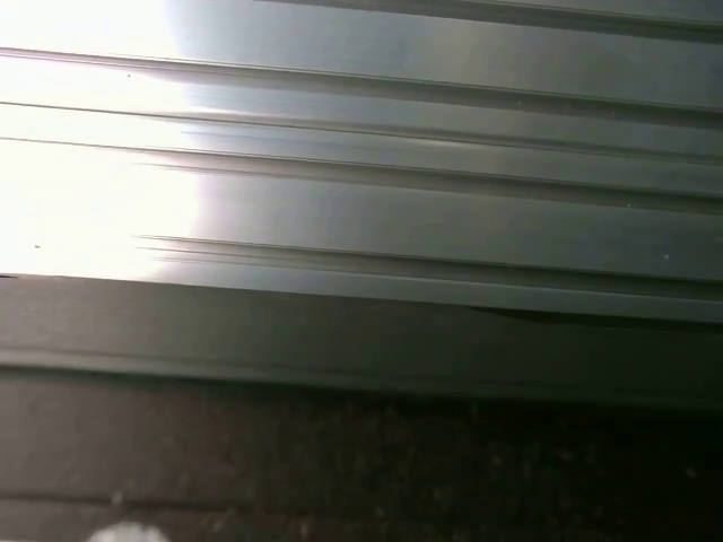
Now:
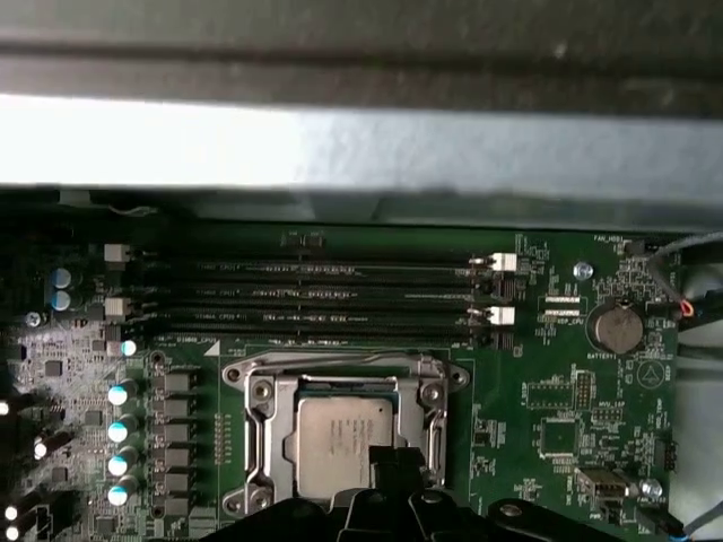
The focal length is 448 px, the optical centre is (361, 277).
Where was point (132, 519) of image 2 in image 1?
out of view
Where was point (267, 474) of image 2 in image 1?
out of view
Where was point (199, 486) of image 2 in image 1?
out of view
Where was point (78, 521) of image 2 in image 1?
out of view
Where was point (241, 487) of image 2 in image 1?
out of view
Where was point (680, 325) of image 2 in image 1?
out of view
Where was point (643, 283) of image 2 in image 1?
out of view
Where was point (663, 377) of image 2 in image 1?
out of view
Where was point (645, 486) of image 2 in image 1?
out of view
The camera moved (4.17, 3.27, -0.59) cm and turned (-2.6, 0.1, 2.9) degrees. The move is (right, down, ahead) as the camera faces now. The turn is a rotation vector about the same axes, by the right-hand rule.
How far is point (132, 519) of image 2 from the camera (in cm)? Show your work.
Same point in image 1: out of view, so can't triangulate
Estimated depth ≈ 18.7 cm
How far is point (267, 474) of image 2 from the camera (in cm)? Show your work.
Same point in image 1: out of view, so can't triangulate
Estimated depth ≈ 18.2 cm
